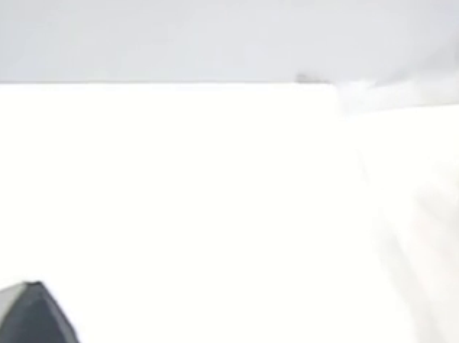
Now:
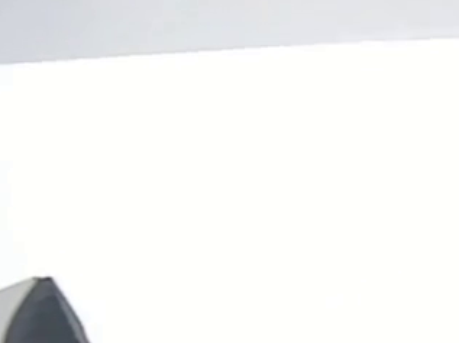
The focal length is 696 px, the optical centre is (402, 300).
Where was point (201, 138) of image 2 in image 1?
[103, 160]
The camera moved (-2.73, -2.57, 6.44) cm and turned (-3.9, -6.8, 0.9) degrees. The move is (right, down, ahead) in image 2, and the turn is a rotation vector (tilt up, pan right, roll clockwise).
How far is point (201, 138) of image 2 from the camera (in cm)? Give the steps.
In image 1: (103, 160)
Lens distortion: too large to triangulate
Depth by eye ~ 35.3 cm
